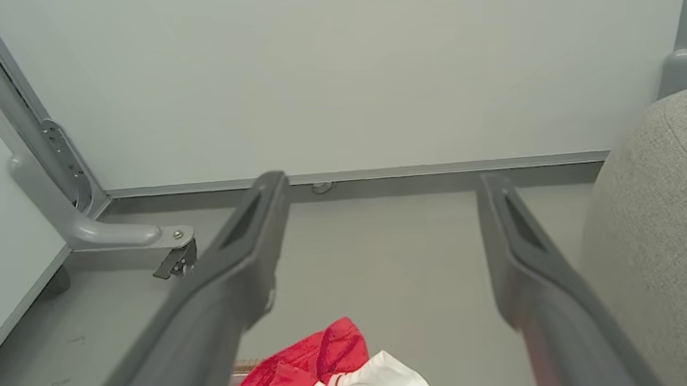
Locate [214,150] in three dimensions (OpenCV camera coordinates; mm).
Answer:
(-217, -73, 803)

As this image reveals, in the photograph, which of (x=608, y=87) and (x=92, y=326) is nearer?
(x=608, y=87)

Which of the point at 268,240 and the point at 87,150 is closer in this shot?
the point at 268,240

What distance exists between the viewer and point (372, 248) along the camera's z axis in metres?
0.759

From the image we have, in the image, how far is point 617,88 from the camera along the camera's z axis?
2.069ft

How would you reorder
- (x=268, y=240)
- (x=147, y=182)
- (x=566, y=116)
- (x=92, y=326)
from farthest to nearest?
(x=147, y=182) → (x=92, y=326) → (x=566, y=116) → (x=268, y=240)

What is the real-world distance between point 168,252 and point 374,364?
48.3cm

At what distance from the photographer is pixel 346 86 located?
689 millimetres

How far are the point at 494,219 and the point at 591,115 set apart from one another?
2.191 feet

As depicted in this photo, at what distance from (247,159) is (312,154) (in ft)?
0.377

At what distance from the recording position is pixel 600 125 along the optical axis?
672 mm

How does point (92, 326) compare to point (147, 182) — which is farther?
point (147, 182)

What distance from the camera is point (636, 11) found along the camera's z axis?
55.9 cm

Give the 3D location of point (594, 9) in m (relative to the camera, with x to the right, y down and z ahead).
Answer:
(0.320, -0.234, 0.565)

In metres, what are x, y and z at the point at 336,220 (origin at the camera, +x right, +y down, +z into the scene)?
(-0.010, 0.047, 0.825)

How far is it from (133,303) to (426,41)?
0.610m

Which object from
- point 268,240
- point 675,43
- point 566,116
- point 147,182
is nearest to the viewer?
point 268,240

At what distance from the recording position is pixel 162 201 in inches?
38.19

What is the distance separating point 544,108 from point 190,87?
0.535 metres

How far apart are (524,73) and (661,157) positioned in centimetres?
32.9

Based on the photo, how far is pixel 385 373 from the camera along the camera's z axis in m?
0.398

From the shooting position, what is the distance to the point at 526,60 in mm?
623

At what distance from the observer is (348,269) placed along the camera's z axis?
0.740m
